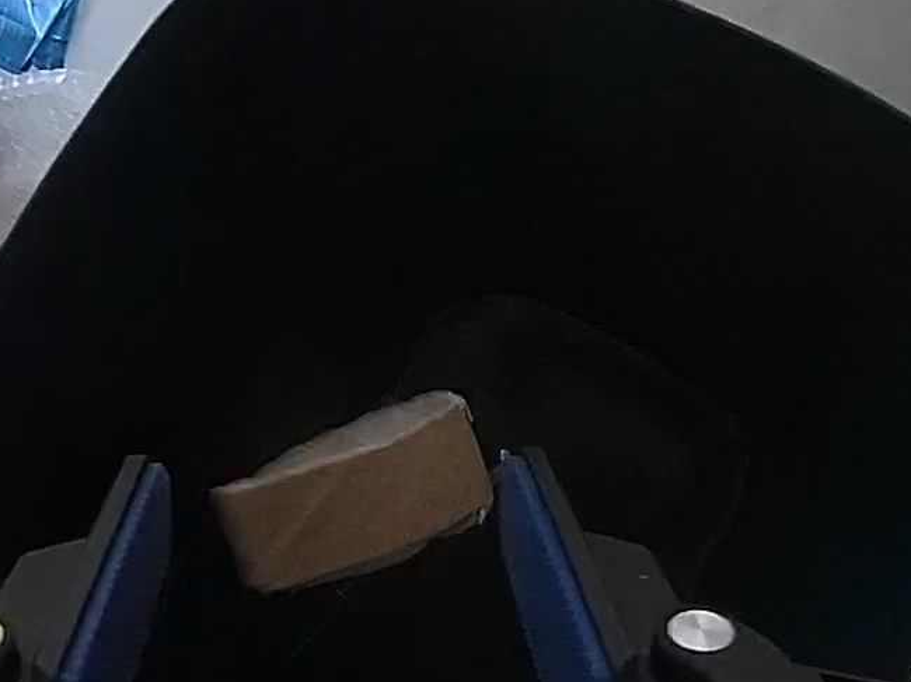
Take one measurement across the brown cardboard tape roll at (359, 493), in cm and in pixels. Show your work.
Physical size ≈ 3.7 cm
Edge pixels: (233, 556), (476, 446)
Size in the image = √((476 - 233)² + (556 - 446)²) = 267 px
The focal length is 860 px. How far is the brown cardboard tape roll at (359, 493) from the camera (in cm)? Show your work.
Distance from the camera = focal length · physical size / size in the image = 860 · 3.7 / 267 = 11.9 cm
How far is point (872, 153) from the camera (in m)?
0.133
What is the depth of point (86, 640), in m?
0.080
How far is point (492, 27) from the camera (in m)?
0.167
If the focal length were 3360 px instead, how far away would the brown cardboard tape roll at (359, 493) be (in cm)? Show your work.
Distance from the camera = focal length · physical size / size in the image = 3360 · 3.7 / 267 = 46.6 cm
